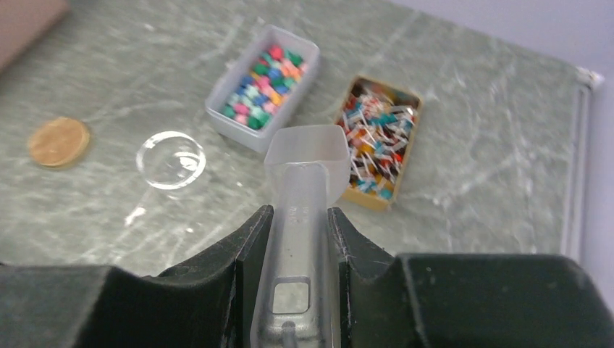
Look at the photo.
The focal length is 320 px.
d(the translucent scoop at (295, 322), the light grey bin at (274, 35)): 52cm.
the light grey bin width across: 12cm.
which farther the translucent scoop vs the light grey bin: The light grey bin.
